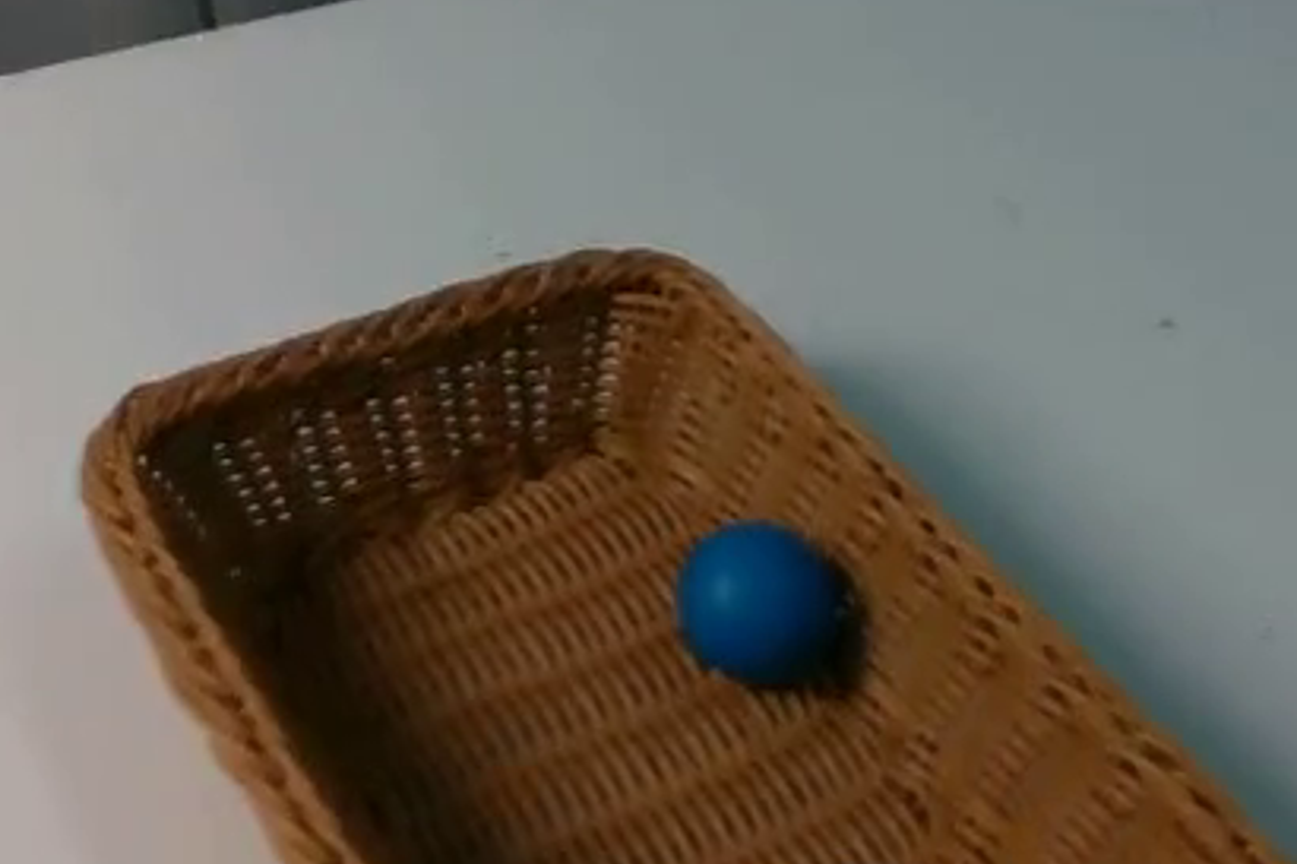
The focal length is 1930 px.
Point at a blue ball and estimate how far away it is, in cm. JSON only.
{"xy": [757, 593], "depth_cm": 51.7}
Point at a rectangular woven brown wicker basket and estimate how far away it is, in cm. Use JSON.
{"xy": [397, 530], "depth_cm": 57.0}
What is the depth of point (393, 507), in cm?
57.1
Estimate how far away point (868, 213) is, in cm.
72.1
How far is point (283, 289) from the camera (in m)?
0.661
